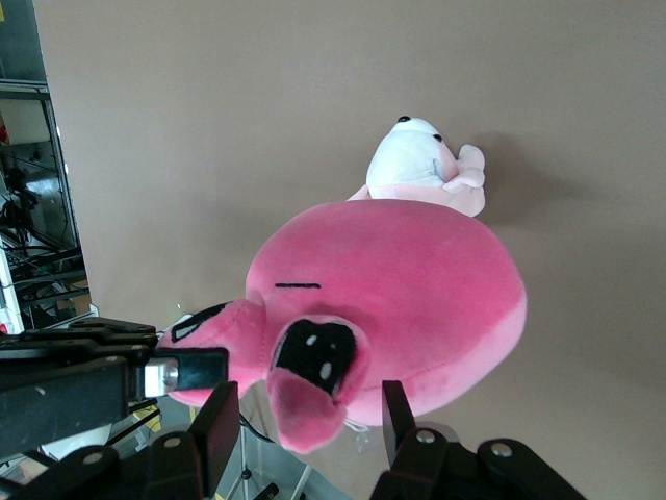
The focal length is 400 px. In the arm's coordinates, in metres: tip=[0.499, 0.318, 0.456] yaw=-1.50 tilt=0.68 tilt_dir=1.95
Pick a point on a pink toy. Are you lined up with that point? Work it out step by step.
Pink toy: pixel (370, 292)
Spot straight below the gripper: (309, 398)
Offset right in the picture ≈ -0.007 m (as if seen from straight overhead; perspective puts the point's pixel right of the landing spot)
Offset up in the picture ≈ 0.026 m
Picture right, in the arm's axes = (cos(yaw), sin(yaw)) = (cos(-1.50), sin(-1.50)) = (0.071, -0.997)
Picture up, in the arm's axes = (-sin(yaw), cos(yaw)) = (0.997, 0.071)
Move = offset right × picture right + offset up × picture up = -0.007 × (0.071, -0.997) + 0.026 × (0.997, 0.071) = (0.025, 0.009) m
Target = tip + move = (0.499, 0.318) + (0.025, 0.009) = (0.524, 0.327) m
Length of the move = √(0.025² + 0.009²) = 0.027 m
Lined up (within 0.02 m)? 0.027 ≥ 0.02, so no
